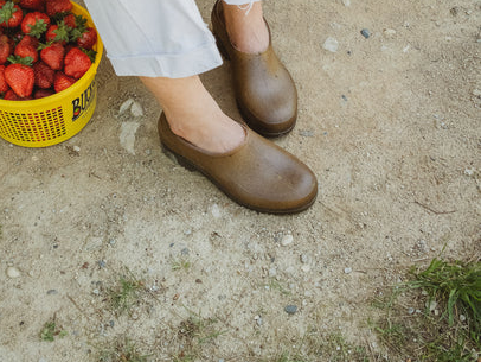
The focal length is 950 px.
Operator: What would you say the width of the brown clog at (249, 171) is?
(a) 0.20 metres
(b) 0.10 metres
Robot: b
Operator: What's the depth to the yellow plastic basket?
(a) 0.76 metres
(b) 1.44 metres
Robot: b
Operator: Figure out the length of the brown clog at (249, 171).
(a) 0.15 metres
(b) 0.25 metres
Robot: b
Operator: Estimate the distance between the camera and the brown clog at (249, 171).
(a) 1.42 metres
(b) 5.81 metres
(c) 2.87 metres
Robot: a
